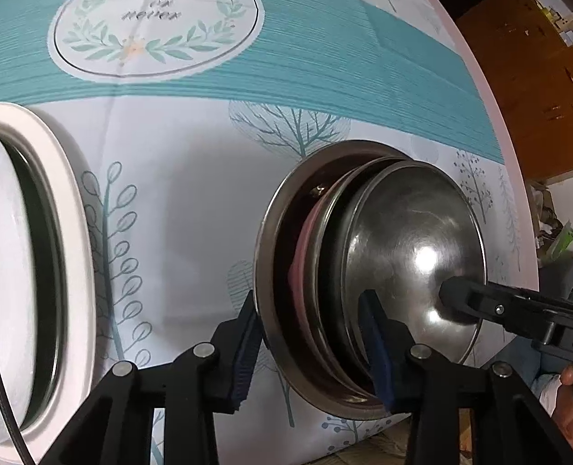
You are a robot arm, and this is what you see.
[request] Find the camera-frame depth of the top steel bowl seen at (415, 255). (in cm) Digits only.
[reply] 13.2
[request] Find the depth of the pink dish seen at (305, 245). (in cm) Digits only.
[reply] 10.6
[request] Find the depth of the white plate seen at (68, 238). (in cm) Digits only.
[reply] 10.8
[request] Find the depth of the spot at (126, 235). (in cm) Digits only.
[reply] 13.7
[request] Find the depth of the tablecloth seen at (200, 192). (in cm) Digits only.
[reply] 15.9
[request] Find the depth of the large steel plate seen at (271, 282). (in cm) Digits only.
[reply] 10.7
